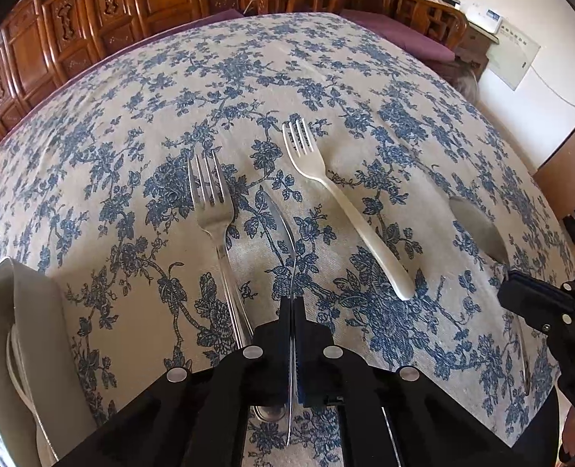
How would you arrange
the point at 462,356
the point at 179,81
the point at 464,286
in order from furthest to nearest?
1. the point at 179,81
2. the point at 464,286
3. the point at 462,356

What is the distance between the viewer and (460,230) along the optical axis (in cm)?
16.4

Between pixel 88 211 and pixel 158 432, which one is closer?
pixel 158 432

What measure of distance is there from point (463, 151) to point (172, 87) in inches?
13.76

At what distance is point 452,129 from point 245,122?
0.236 meters

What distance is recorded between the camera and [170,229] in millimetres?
157

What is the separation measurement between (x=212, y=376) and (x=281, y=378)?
23mm

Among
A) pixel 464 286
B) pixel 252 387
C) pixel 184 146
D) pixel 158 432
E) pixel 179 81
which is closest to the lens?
pixel 158 432

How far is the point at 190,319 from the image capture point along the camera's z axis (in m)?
0.132

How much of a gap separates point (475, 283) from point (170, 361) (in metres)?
0.222

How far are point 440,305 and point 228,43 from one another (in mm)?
444

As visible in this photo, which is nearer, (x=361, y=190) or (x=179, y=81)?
(x=361, y=190)

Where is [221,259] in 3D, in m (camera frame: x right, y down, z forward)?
(-0.042, 0.016, 0.149)

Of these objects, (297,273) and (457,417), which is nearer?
(457,417)

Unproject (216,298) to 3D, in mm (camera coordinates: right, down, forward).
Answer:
(-43, 39, 139)

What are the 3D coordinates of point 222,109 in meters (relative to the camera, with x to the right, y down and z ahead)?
(-0.064, -0.123, 0.214)

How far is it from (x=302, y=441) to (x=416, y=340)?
9.4cm

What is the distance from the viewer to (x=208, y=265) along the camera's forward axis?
147 mm

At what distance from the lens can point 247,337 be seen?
0.420 ft

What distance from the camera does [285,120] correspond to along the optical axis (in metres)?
0.206

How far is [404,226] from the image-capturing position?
16.3 centimetres

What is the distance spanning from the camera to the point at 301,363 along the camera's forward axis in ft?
0.247

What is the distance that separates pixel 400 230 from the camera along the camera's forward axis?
0.532 feet
